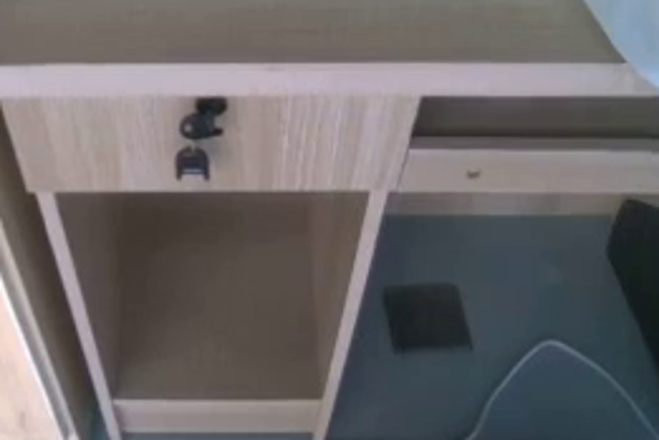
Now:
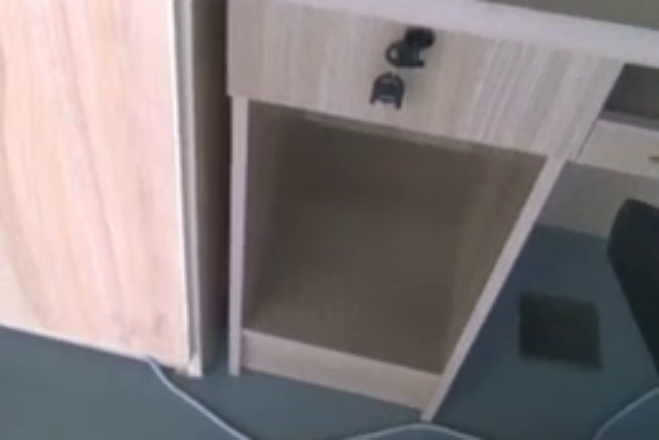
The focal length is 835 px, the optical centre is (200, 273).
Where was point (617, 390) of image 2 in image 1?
[493, 365]
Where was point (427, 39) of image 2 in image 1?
[220, 106]
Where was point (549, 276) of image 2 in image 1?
[401, 268]
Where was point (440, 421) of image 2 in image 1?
[333, 439]
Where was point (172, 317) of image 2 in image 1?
[35, 409]
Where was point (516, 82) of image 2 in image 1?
[319, 129]
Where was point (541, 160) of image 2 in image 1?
[364, 195]
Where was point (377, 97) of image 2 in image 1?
[182, 171]
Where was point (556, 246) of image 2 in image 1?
[403, 234]
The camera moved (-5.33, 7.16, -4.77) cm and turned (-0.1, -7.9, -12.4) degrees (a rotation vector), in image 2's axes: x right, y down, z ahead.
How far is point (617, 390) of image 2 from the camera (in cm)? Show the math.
Same point in image 1: (493, 365)
Lens distortion: small
With the camera's turn undone = (493, 365) rotated by (0.1, 7.9, 12.4) degrees = (600, 446)
Shift in y = 446 - 390 = 56 px
Pixels from centre = 446 - 273 = 173 px
Depth = (focal length · move down - pixels from centre · move ahead) / shift = (835 · 7.16 - 173 · (-4.77)) / 56 = (5978.6 - (-825.21)) / 56 = 6803.81 / 56 = 121.5 cm
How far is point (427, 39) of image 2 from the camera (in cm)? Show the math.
Same point in image 1: (220, 106)
Lens distortion: small
With the camera's turn undone = (220, 106) rotated by (0.1, 7.9, 12.4) degrees = (372, 123)
Shift in y = 123 - 39 = 84 px
Pixels from centre = 123 - 273 = -150 px
Depth = (focal length · move down - pixels from centre · move ahead) / shift = (835 · 7.16 - (-150) · (-4.77)) / 84 = (5978.6 - 715.5) / 84 = 5263.1 / 84 = 62.7 cm
